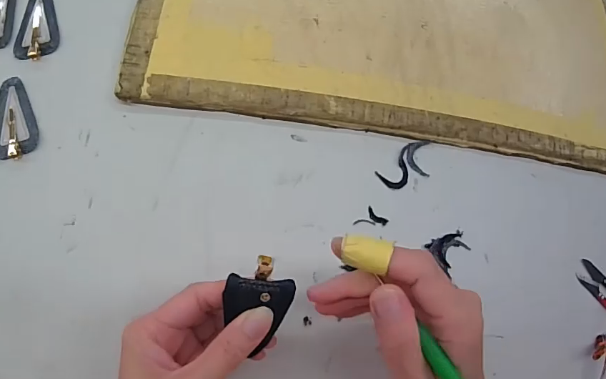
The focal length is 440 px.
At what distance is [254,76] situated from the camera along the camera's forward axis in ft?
1.013

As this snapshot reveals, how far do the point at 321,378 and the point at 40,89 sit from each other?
0.302 metres

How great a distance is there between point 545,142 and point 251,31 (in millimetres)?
270

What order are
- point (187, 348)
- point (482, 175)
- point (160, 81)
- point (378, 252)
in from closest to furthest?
1. point (378, 252)
2. point (187, 348)
3. point (160, 81)
4. point (482, 175)

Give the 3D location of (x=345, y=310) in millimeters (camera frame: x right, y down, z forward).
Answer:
(27, 71, 257)

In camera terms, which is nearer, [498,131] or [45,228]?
[45,228]

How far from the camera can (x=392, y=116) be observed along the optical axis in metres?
0.324

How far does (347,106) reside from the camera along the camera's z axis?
0.317 meters

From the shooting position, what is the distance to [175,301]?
233 millimetres

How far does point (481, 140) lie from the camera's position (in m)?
0.338

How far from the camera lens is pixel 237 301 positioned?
240mm

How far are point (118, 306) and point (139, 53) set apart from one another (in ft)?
0.602

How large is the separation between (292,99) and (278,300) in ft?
0.469

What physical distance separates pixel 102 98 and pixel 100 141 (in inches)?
1.34

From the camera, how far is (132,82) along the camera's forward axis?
29.1 centimetres

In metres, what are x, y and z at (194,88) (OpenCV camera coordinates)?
(-0.076, -0.071, 0.300)

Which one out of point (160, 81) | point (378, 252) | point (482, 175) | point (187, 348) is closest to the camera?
point (378, 252)

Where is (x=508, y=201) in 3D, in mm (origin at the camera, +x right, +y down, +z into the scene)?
(173, 12, 340)

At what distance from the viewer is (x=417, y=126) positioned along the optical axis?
0.327m

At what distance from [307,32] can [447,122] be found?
12.8 cm

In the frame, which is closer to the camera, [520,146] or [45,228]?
[45,228]

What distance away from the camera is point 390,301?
0.214 meters

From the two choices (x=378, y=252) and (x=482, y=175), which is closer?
(x=378, y=252)
